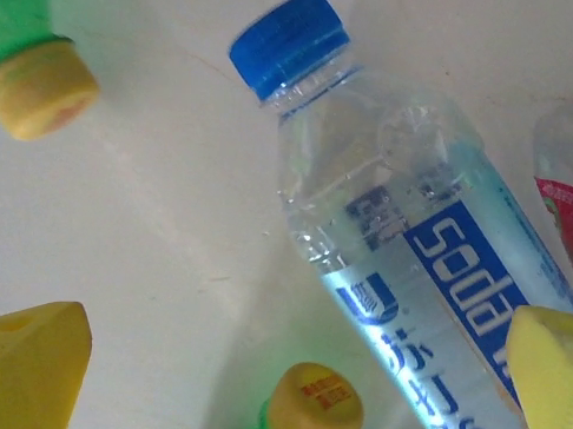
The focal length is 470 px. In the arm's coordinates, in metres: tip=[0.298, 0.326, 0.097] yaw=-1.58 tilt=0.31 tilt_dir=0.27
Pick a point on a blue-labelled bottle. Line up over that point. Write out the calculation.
Blue-labelled bottle: pixel (425, 266)
Going straight down, the gripper lands at: (307, 276)
Error right in the picture ≈ 0.029 m
Error up in the picture ≈ 0.004 m
Picture right, in the arm's axes = (cos(yaw), sin(yaw)) = (cos(-1.58), sin(-1.58)) = (-0.009, -1.000)
Picture up, in the arm's axes = (-sin(yaw), cos(yaw)) = (1.000, -0.009)
Move = error right × picture right + error up × picture up = 0.029 × (-0.009, -1.000) + 0.004 × (1.000, -0.009) = (0.004, -0.029) m
Target = tip + move = (0.298, 0.326) + (0.004, -0.029) = (0.302, 0.297) m
Distance to move = √(0.004² + (-0.029)²) = 0.029 m
Lined up before moving (within 0.02 m)? 0.029 ≥ 0.02, so no
